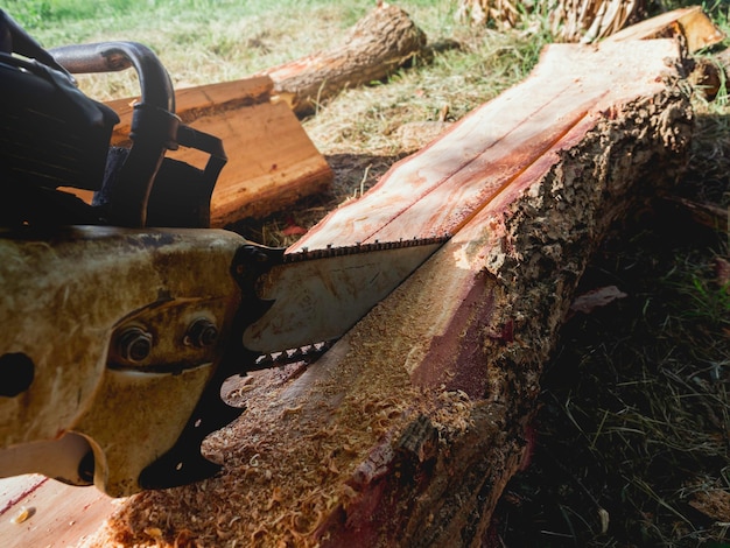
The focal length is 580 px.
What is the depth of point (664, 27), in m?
1.131
